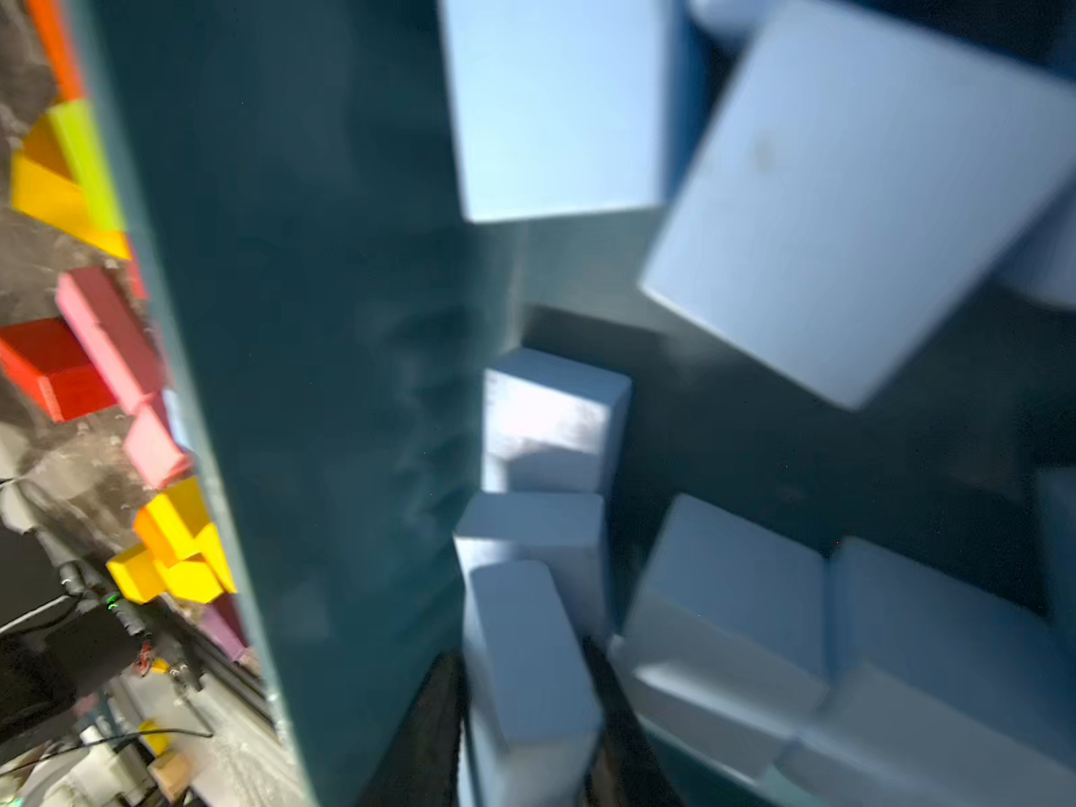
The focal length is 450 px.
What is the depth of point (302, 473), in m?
0.081
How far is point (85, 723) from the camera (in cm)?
39.7
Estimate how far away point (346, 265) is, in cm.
7.4
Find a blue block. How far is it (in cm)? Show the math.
Location: (573, 79)
Opposite edges: (451, 112), (704, 90)
Apparent size = sqrt((704 - 451)^2 + (112 - 90)^2) = 254 px
Actual size: about 3.3 cm
Distance = focal length * actual size / apparent size = 450 * 3.3 / 254 = 5.8 cm
